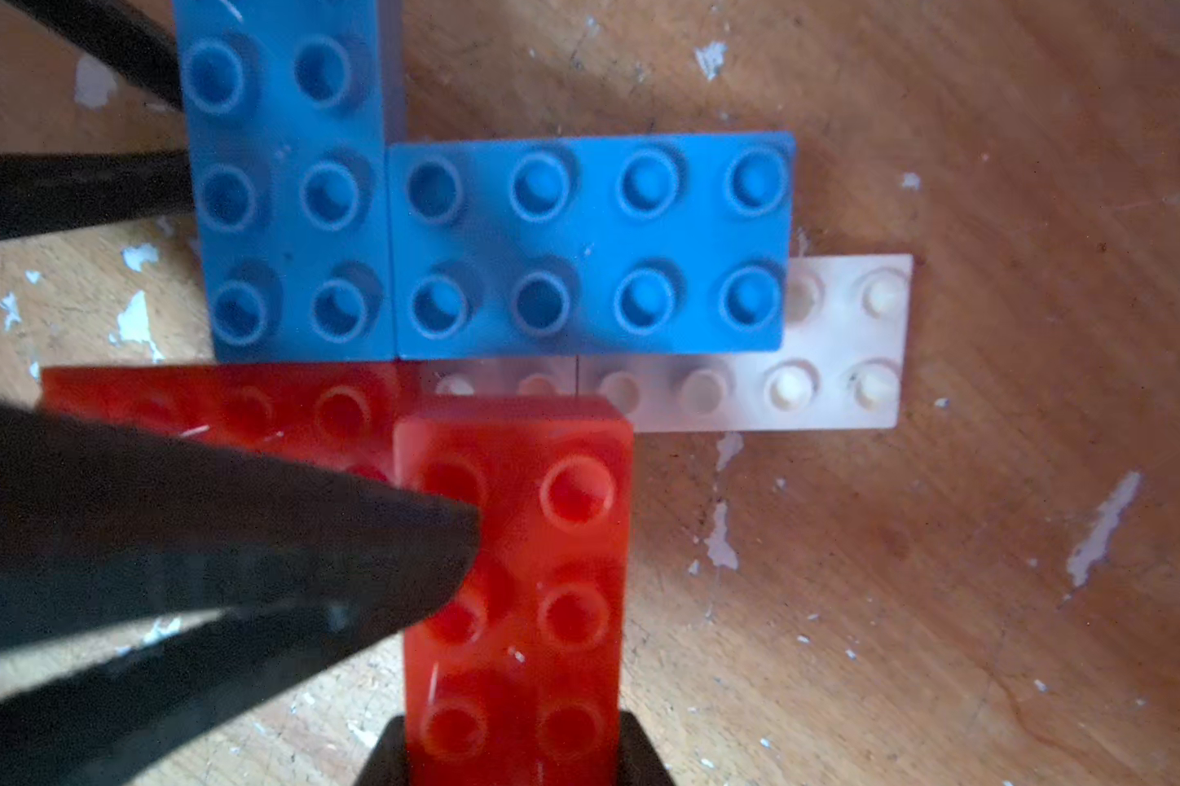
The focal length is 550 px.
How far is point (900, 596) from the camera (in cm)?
13.9
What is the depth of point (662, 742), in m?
0.148
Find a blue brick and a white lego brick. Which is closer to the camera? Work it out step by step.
Blue brick: at (569, 245), depth ≈ 8.9 cm
White lego brick: at (825, 384), depth ≈ 12.6 cm
Comparison: 8.9 < 12.6
Closer to the camera: blue brick
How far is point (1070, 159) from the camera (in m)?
0.121
